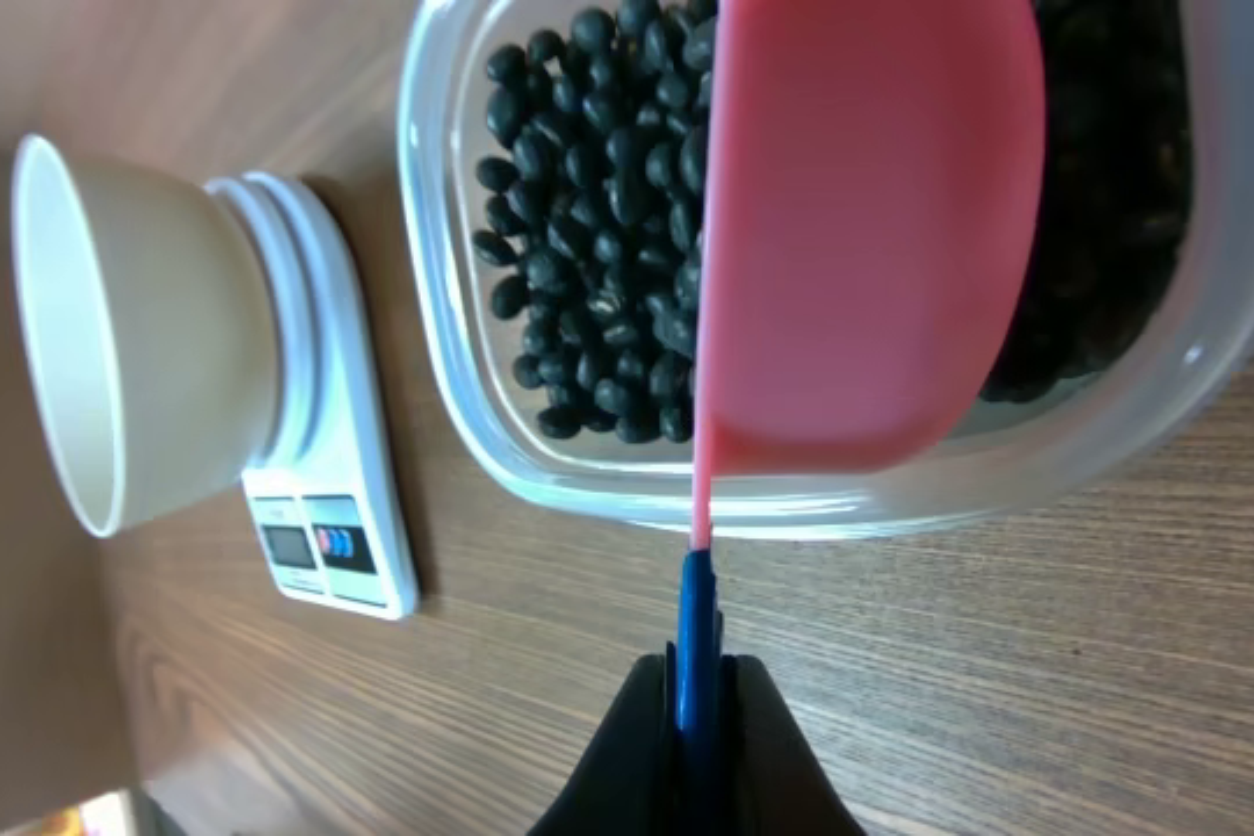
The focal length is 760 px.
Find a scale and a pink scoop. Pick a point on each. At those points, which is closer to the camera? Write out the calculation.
Scale: at (321, 488), depth ≈ 36.0 cm
Pink scoop: at (878, 124), depth ≈ 8.2 cm
Comparison: 8.2 < 36.0
Answer: pink scoop
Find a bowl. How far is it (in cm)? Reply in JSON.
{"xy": [1022, 453], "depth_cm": 9.4}
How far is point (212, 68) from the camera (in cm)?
43.4
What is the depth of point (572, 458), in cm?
16.2
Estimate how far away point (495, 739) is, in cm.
33.2
